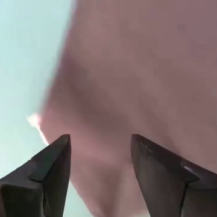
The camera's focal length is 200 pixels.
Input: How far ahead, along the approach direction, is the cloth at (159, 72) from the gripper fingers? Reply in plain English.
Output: Along the tool axis, the cloth at (159, 72) sits beyond the tool tip by 8.4 cm.
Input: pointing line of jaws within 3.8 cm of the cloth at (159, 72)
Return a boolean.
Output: False
